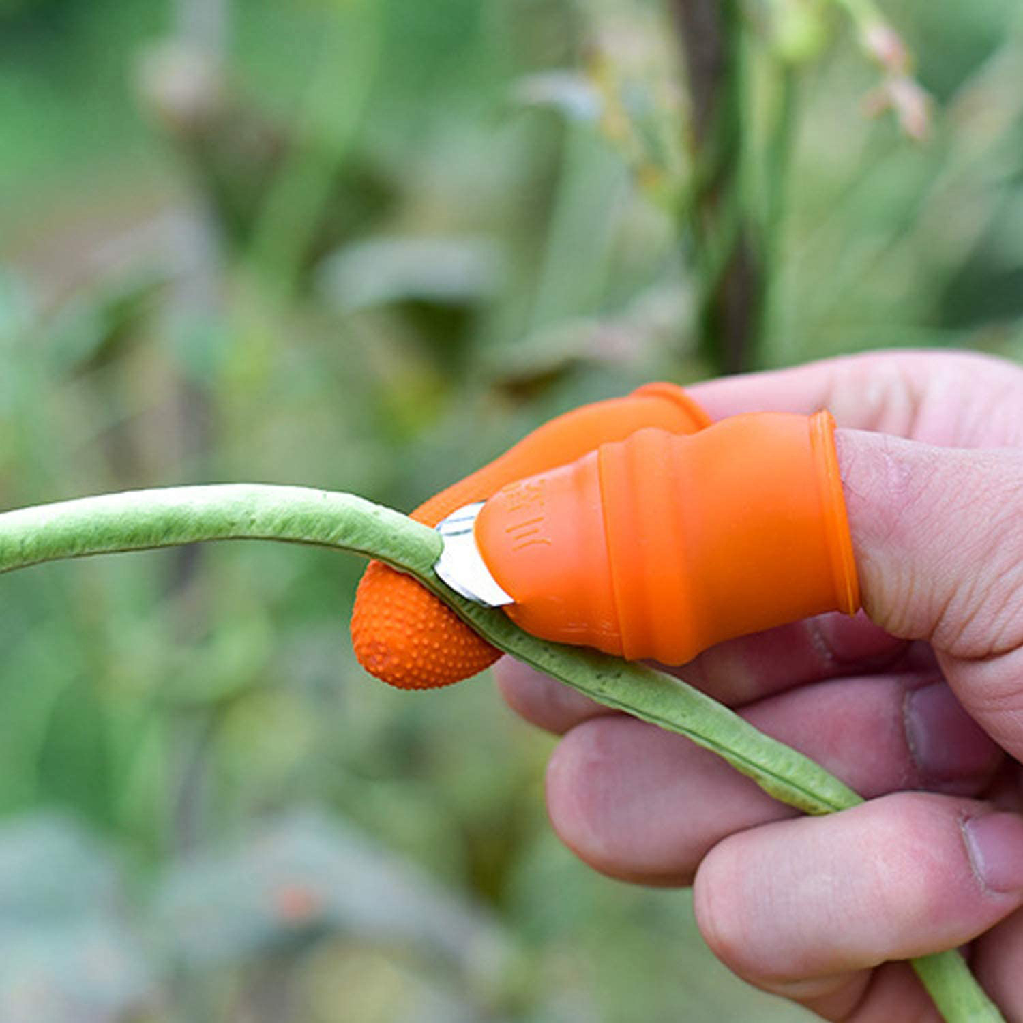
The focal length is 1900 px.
The camera depth at the metal blade is 0.222 m.
